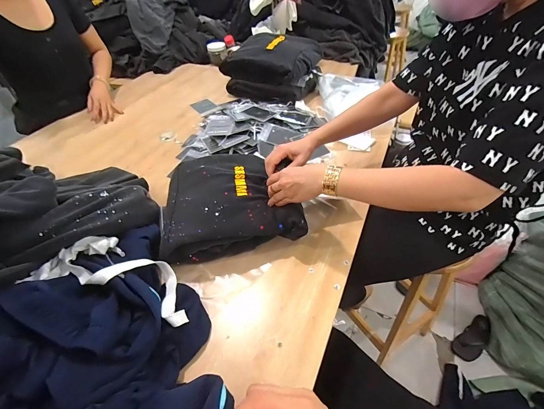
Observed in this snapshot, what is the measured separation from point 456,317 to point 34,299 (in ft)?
4.91

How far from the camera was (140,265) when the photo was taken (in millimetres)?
507

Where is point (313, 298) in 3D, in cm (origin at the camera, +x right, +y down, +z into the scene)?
(7.9, 17.8, 52.2)

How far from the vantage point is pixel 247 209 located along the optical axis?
55.8 cm

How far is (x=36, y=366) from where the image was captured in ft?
1.13

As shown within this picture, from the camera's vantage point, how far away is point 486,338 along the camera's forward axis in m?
1.15

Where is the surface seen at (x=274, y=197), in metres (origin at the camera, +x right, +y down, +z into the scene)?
(0.005, -0.014, 0.568)

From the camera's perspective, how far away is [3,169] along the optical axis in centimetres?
60.0

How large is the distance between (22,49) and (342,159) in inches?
42.95

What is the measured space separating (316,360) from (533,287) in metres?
1.13

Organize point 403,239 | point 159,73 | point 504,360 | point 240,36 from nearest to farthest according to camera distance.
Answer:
point 403,239, point 504,360, point 159,73, point 240,36

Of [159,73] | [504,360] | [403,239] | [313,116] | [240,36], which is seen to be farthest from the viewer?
[240,36]

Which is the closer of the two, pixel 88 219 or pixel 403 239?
pixel 88 219

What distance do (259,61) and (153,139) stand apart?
0.46m

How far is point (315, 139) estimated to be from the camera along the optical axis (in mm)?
625

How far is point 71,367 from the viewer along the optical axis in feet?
1.14

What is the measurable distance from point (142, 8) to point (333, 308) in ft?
5.24

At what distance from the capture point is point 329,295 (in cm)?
52.3

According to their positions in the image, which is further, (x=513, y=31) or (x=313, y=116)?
(x=313, y=116)

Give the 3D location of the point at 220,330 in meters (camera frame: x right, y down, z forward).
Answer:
(-0.092, 0.225, 0.494)

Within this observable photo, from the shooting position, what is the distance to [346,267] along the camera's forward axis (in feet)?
1.84

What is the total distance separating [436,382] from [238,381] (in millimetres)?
1008

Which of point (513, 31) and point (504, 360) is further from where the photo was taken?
point (504, 360)
